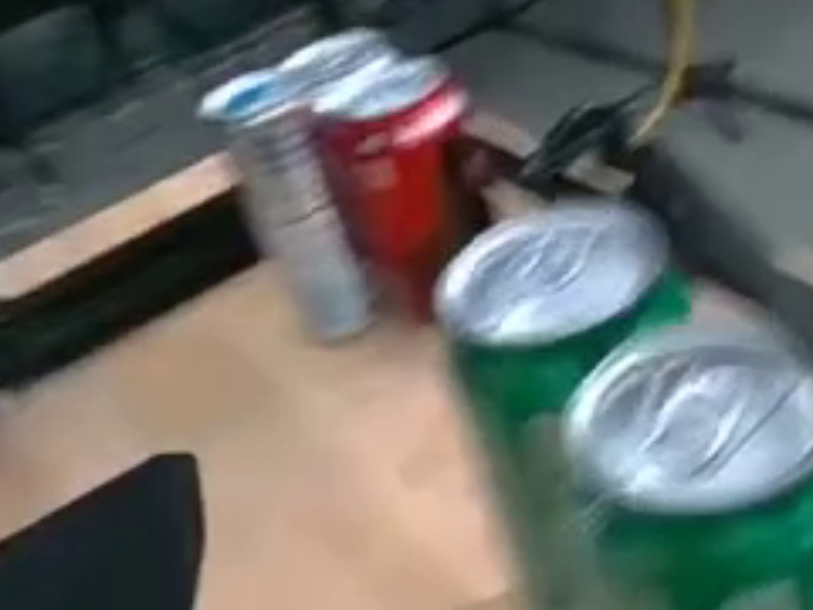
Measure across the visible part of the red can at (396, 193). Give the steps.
Physical size ≈ 6.1 cm
Opposite edges: (343, 211), (459, 173)
Size in pixels = √((459 − 343)² + (211 − 173)²) = 122 px
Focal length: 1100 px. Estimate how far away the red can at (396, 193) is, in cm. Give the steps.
Depth = focal length × physical size ÷ size in pixels = 1100 × 6.1 ÷ 122 = 55.0 cm
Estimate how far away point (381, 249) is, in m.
0.54
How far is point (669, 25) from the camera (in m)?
3.16
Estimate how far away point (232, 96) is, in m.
0.54
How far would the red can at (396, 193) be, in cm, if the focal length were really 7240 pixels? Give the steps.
Depth = focal length × physical size ÷ size in pixels = 7240 × 6.1 ÷ 122 = 362.0 cm
